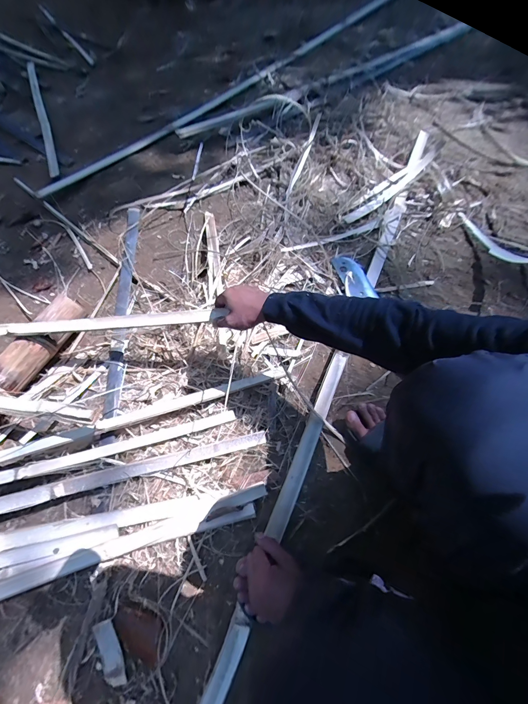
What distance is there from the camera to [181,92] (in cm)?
128.7

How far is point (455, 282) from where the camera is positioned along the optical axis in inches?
32.14

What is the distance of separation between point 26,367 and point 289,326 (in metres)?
0.578

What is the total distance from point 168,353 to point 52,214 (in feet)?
2.155

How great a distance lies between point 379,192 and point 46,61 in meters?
1.764

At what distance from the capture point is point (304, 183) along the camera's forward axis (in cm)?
95.1

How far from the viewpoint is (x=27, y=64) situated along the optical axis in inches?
55.48

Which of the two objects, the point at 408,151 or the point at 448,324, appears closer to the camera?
the point at 448,324

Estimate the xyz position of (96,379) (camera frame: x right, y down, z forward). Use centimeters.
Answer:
(-38.5, 6.4, 67.6)

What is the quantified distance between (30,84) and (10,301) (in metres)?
1.263

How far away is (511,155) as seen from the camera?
102.7cm

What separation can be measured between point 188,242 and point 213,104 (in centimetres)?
79.3

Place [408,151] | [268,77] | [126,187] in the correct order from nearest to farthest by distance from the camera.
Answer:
1. [126,187]
2. [408,151]
3. [268,77]

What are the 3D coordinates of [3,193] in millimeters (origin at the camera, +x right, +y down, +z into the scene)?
(-885, -541, 1000)

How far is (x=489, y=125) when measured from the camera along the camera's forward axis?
1.147m

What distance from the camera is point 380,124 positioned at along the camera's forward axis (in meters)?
1.084

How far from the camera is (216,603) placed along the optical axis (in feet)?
1.719

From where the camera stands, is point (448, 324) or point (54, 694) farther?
point (54, 694)

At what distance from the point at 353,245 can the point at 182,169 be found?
0.637 m

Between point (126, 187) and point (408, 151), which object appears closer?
point (126, 187)

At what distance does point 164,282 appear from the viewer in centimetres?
78.3

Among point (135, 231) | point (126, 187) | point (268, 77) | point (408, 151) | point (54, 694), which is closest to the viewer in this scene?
point (54, 694)

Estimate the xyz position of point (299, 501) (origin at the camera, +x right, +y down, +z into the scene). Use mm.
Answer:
(69, 290, 571)
